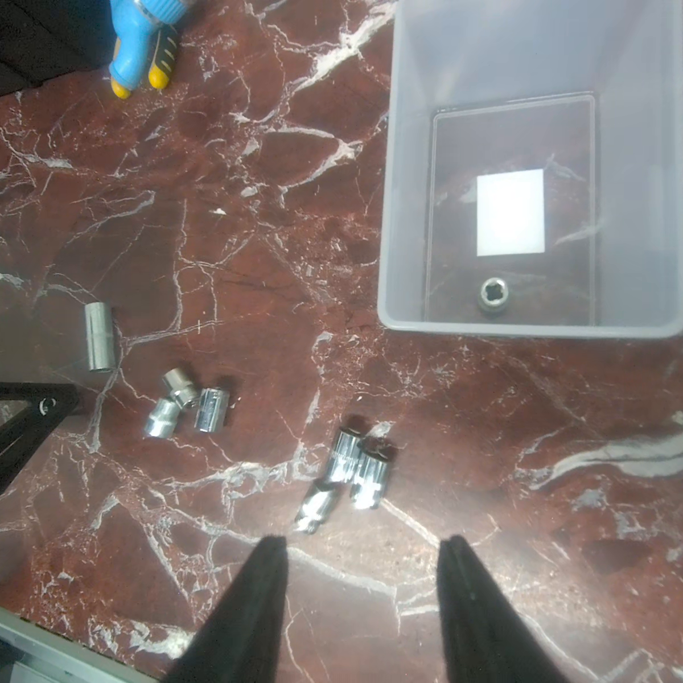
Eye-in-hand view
I'm about to grab the white label at (511, 229). How wide is it? Reply in plain English.
For the white label at (511, 229), the width is 3.6 centimetres.
Quick check: how far is the white label at (511, 229) from the short socket at (181, 387)? Reply in plain English.
Going straight from the white label at (511, 229) to the short socket at (181, 387) covers 22.7 centimetres.
Pick the nearer of the white label at (511, 229) and the short socket at (181, 387). Reply in plain English.
In the comparison between the white label at (511, 229) and the short socket at (181, 387), the closer to the camera is the white label.
